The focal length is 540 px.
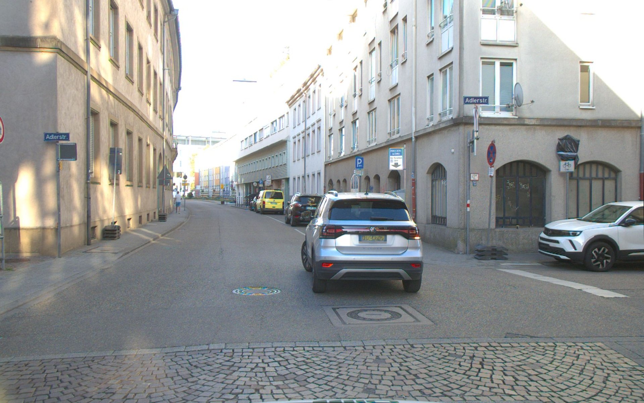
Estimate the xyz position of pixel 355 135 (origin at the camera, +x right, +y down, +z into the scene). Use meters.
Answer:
(1.48, -3.18, 28.73)

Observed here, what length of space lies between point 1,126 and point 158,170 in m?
21.6

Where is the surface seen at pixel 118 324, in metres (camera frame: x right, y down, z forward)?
(-2.56, 1.48, 6.64)

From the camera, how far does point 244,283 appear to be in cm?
946

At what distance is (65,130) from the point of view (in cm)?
1423

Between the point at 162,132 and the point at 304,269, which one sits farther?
the point at 162,132

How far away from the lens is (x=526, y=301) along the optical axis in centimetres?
808

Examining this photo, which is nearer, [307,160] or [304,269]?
[304,269]

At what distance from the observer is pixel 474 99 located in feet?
45.3

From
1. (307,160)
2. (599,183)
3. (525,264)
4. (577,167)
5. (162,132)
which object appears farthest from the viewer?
(307,160)

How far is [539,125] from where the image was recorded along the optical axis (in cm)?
1555

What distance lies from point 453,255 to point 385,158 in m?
8.62

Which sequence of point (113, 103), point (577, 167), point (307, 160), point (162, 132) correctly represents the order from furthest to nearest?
point (307, 160)
point (162, 132)
point (113, 103)
point (577, 167)

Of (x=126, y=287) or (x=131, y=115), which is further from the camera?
(x=131, y=115)

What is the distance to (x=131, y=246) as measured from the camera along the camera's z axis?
16484 mm

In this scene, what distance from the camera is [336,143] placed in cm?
3322

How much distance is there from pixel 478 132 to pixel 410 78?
20.7ft

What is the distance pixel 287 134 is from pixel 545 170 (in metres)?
38.6

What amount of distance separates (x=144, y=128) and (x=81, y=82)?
11.5 m

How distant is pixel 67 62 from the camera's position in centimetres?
1448

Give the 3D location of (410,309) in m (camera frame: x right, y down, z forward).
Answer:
(1.14, 1.45, 7.40)

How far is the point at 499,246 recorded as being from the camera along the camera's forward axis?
14.3 meters

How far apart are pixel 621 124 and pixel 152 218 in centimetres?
2340
